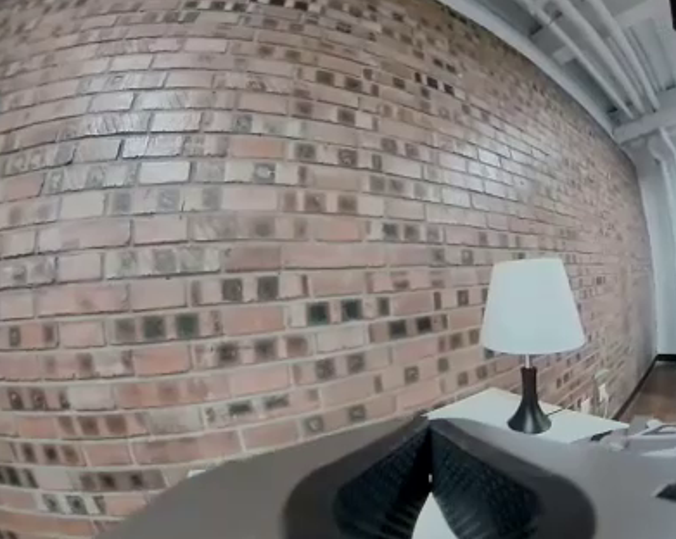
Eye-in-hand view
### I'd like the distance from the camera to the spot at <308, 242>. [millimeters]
560 millimeters.

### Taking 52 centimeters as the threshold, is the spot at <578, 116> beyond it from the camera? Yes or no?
Yes.

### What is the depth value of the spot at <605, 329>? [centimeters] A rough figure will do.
93 centimeters.

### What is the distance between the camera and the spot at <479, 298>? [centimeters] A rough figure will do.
67 centimeters.

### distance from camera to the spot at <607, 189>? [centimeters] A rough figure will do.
112 centimeters.

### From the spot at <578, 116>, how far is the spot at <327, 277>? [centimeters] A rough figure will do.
189 centimeters.

